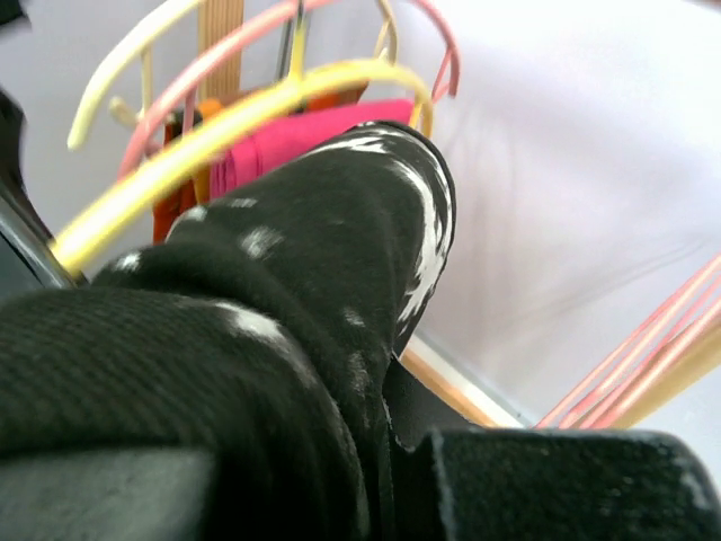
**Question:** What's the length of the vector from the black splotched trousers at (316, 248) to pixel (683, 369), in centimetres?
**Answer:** ~28.5 centimetres

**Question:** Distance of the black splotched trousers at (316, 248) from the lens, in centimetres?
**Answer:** ~10.1 centimetres

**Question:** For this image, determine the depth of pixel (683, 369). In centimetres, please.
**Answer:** ~27.6 centimetres

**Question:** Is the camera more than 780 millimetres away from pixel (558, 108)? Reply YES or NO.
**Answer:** NO

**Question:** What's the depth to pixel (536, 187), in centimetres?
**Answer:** ~57.0 centimetres

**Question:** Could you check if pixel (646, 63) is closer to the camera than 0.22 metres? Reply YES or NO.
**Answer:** NO

